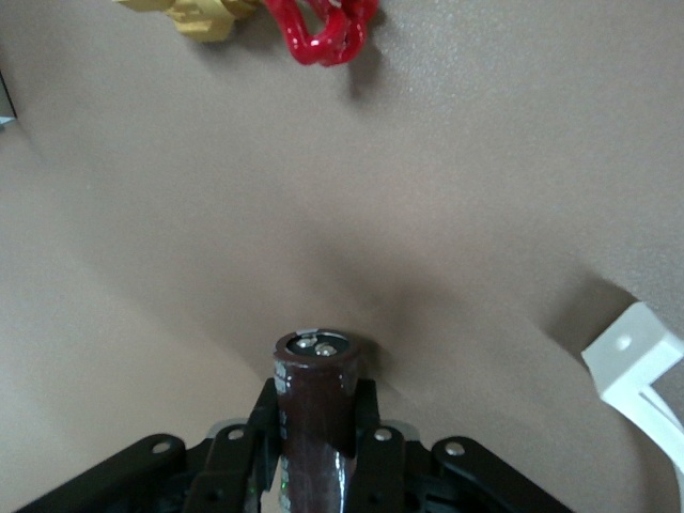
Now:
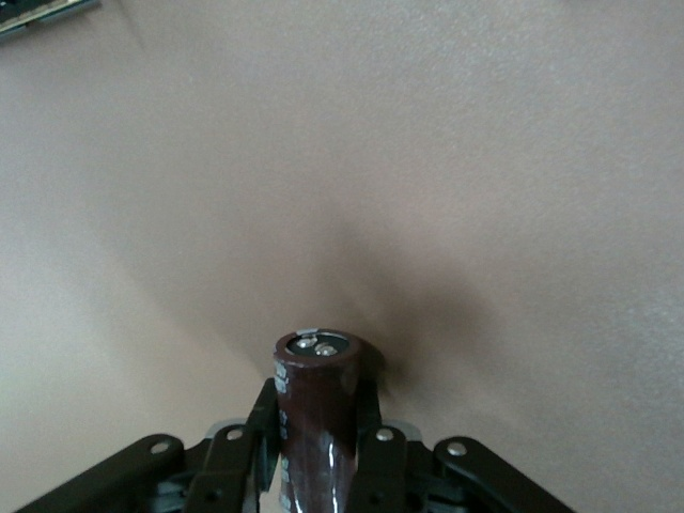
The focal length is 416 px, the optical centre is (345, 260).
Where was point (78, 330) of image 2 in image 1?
[20, 407]
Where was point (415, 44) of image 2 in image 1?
[258, 154]
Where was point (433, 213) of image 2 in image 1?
[295, 285]
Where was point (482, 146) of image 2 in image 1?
[322, 231]
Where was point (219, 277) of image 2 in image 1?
[136, 349]
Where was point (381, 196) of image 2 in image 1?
[253, 274]
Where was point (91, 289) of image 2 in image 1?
[27, 368]
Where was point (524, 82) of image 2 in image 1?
[343, 180]
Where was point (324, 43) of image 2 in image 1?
[189, 155]
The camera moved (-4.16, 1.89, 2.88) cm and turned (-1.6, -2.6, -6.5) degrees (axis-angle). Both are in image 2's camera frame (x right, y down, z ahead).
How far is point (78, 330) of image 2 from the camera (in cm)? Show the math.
In image 1: (20, 407)
Lens distortion: small
Corrected for the turn = (20, 407) rotated by (1.6, 2.6, 6.5) degrees = (39, 354)
Parallax in x = 39 − 78 = -39 px
Pixels from centre = 39 − 345 = -306 px
Depth = (focal length × move right − pixels from centre × move ahead) / parallax = (416 × (-4.16) − (-306) × 2.88) / (-39) = (-1730.56 − (-881.28)) / (-39) = -849.28 / (-39) = 21.8 cm
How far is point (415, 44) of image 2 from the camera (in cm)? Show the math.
In image 1: (258, 154)
Lens distortion: small
Corrected for the turn = (258, 154) rotated by (1.6, 2.6, 6.5) degrees = (290, 134)
Parallax in x = 290 − 415 = -125 px
Pixels from centre = 290 − 345 = -55 px
Depth = (focal length × move right − pixels from centre × move ahead) / parallax = (416 × (-4.16) − (-55) × 2.88) / (-125) = (-1730.56 − (-158.4)) / (-125) = -1572.16 / (-125) = 12.6 cm
